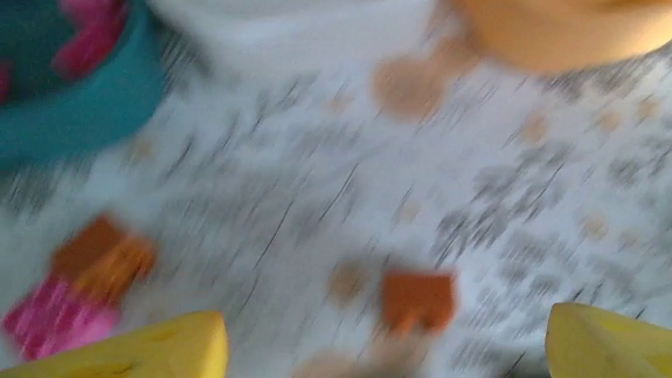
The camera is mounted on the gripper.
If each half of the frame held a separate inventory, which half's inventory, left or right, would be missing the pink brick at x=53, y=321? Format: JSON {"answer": "right"}
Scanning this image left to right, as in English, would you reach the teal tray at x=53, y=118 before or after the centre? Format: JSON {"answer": "before"}
